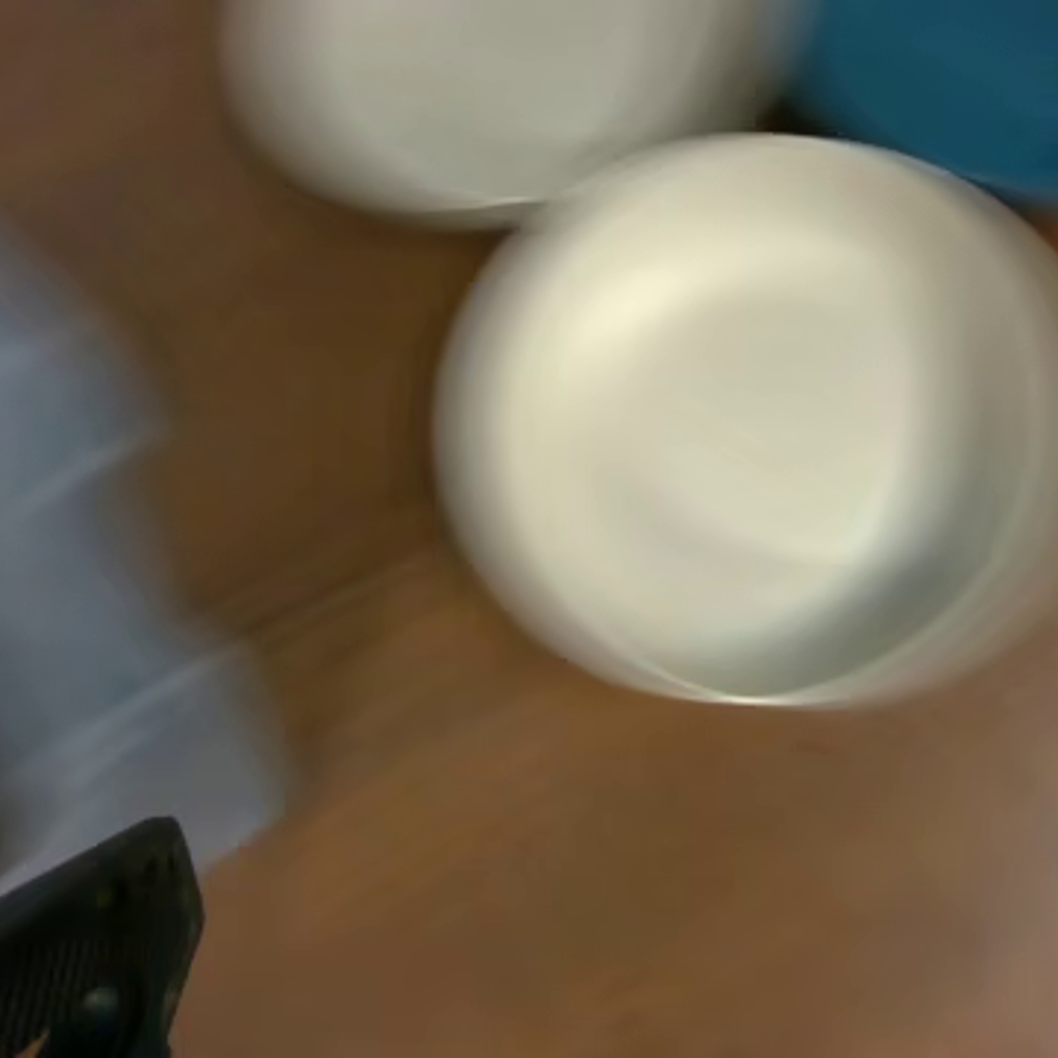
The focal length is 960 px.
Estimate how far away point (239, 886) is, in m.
0.351
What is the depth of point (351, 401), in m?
0.394
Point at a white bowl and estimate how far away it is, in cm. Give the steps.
Location: (774, 392)
Edge pixels: (774, 136), (774, 703)
Size in pixels = 703 - 136 = 567 px
Physical size ≈ 20.4 cm
Distance = focal length · physical size / size in pixels = 960 · 20.4 / 567 = 34.5 cm
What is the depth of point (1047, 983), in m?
0.307
